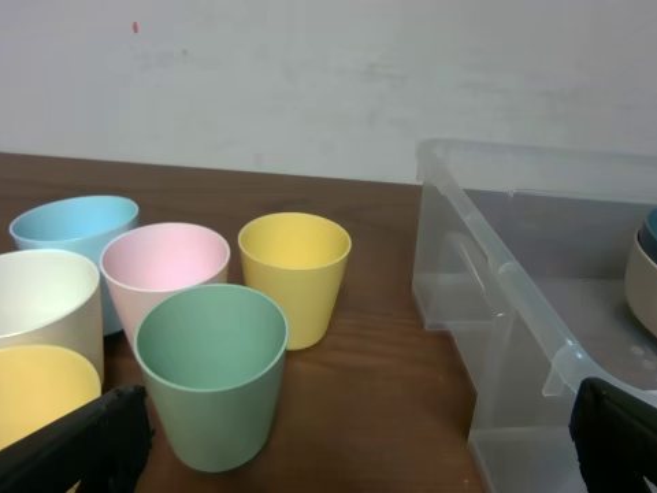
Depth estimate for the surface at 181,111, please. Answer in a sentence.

Along the camera's viewing axis, the surface at 181,111 is 22.9in out.

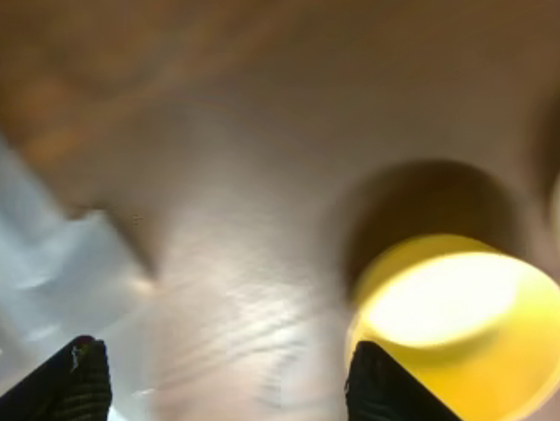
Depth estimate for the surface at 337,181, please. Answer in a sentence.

Along the camera's viewing axis, the surface at 337,181 is 12.5in out.

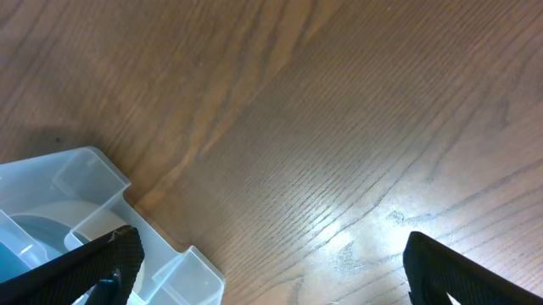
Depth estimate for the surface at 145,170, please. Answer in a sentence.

Along the camera's viewing axis, the surface at 145,170 is 12.2in out.

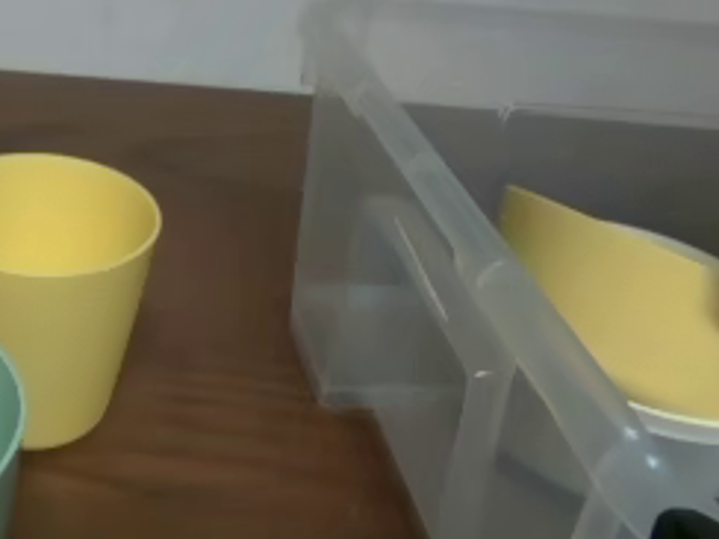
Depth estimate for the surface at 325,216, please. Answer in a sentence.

Along the camera's viewing axis, the surface at 325,216 is 14.3in out.

